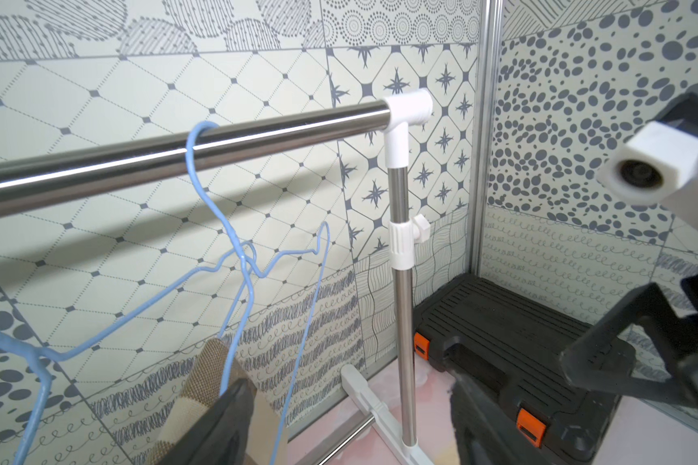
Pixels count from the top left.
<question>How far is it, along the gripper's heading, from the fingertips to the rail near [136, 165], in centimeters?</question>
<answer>Close to 8.3 centimeters.</answer>
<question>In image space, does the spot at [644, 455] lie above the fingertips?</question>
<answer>No.</answer>
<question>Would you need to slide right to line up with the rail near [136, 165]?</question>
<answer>no</answer>
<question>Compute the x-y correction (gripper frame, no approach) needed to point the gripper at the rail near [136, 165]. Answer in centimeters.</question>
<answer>Go 11.4 centimeters to the left and 5.5 centimeters up.</answer>
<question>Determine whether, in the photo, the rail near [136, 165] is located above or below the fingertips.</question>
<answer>In the photo, the rail near [136, 165] is above the fingertips.</answer>
